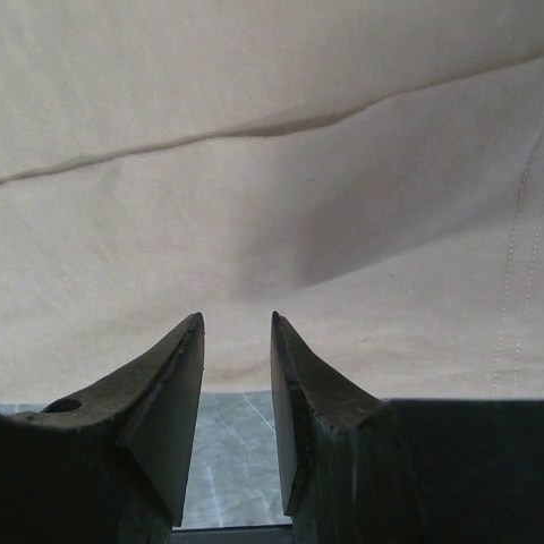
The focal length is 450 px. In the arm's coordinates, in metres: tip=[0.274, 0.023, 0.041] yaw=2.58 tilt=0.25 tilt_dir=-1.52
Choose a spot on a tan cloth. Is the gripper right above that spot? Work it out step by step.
Tan cloth: pixel (372, 170)
Where the gripper would land: (250, 268)
Gap right in the picture ~ 0.040 m
Gap up in the picture ~ 0.044 m
Picture right, in the arm's axes = (cos(yaw), sin(yaw)) = (cos(2.58), sin(2.58)) = (-0.846, 0.533)
Picture up, in the arm's axes = (-sin(yaw), cos(yaw)) = (-0.533, -0.846)
Move = gap right * picture right + gap up * picture up = 0.040 * (-0.846, 0.533) + 0.044 * (-0.533, -0.846) = (-0.057, -0.016) m
Goal = tip + move = (0.274, 0.023) + (-0.057, -0.016) = (0.217, 0.007) m
Distance to move = sqrt((-0.057)**2 + (-0.016)**2) = 0.059 m
Lined up (within 0.02 m)? 0.059 >= 0.02, so no
